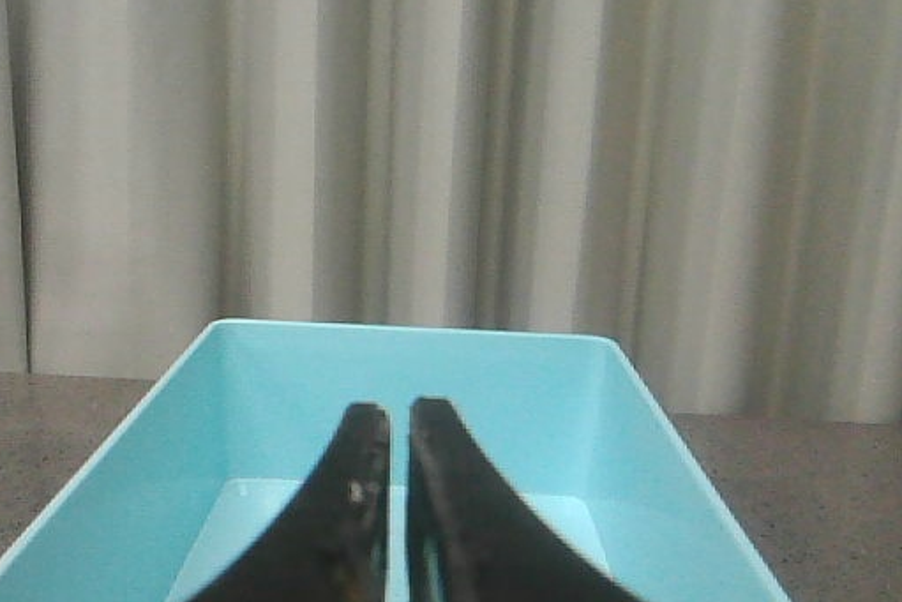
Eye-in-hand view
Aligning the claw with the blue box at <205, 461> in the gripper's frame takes 101 millimeters to the left and 202 millimeters down.
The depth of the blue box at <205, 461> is 481 millimeters.
